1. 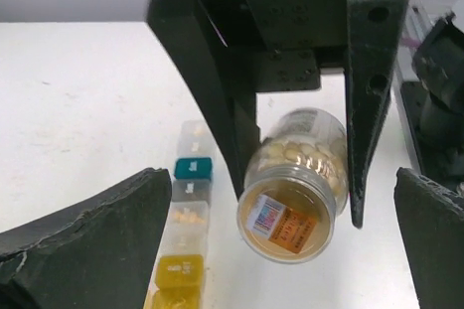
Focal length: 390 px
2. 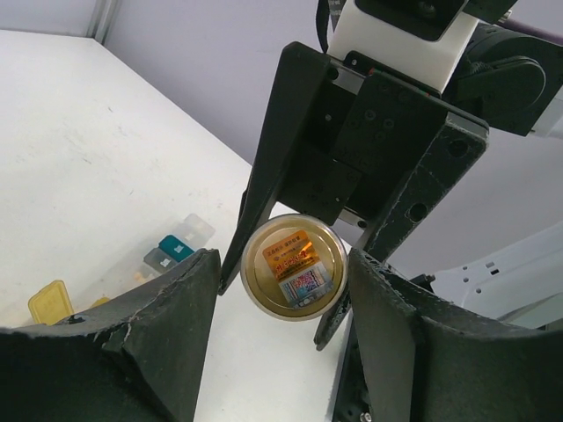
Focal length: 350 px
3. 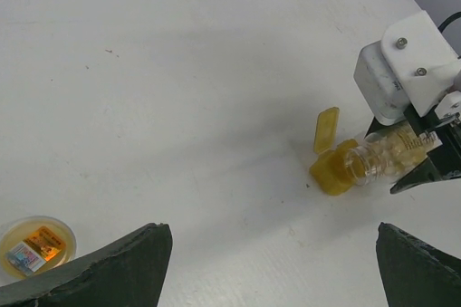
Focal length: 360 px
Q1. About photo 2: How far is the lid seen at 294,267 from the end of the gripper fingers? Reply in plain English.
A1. approx 0.021 metres

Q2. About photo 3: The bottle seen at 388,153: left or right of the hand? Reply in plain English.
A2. Right.

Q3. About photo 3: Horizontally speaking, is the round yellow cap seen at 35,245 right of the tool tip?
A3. No

